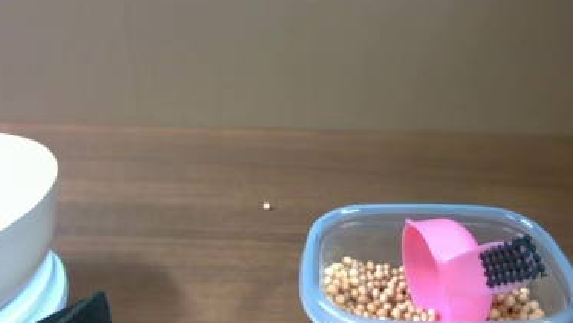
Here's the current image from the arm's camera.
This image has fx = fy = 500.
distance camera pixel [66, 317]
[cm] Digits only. 8.7
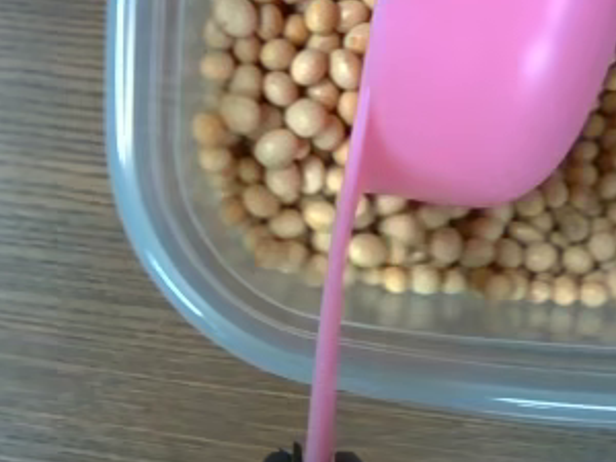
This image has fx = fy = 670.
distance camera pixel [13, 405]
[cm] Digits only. 17.8
